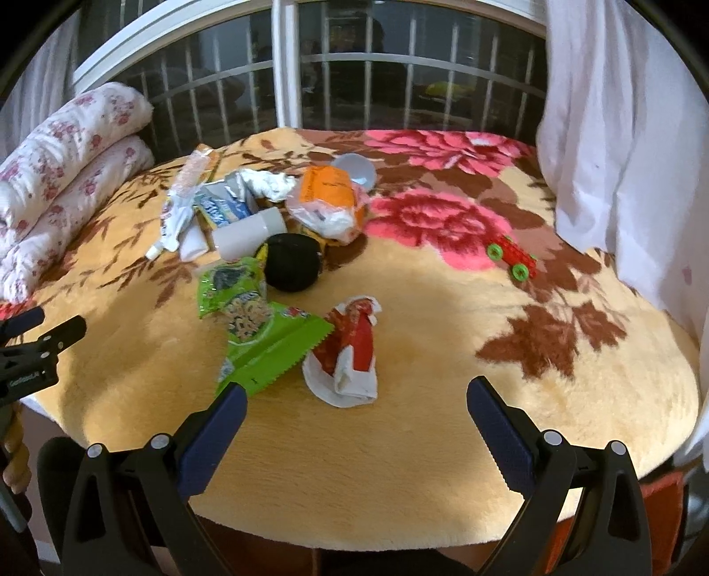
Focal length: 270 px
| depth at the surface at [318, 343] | 16.0 cm |
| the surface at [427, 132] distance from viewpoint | 52.2 cm |
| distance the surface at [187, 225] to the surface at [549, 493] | 38.7 cm |
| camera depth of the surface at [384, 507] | 12.0 cm |
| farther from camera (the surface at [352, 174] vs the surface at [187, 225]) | The surface at [352, 174] |
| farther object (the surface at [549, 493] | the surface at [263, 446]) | The surface at [263, 446] |
